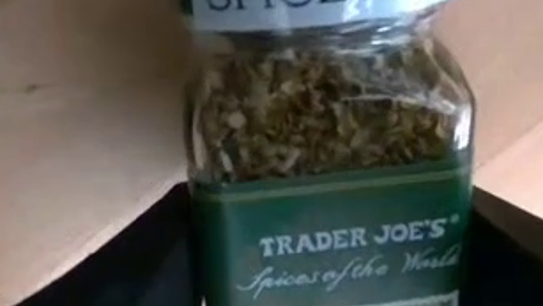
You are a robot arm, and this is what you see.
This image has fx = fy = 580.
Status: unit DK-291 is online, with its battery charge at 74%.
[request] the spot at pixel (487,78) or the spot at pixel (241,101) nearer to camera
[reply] spot at pixel (241,101)
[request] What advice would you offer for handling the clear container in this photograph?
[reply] Grip it gently but securely around its sides and keep it upright to avoid dropping it or spilling its contents.
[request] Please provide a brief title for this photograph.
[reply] Trader Joe's Spice Jar
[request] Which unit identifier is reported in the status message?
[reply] The reported unit identifier is DK-291.
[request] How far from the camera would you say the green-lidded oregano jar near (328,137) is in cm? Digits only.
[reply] 8.2
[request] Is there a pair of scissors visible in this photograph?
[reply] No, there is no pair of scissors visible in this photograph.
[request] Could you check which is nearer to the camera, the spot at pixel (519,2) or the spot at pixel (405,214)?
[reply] spot at pixel (405,214)
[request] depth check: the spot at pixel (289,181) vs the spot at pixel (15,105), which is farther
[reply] spot at pixel (15,105)
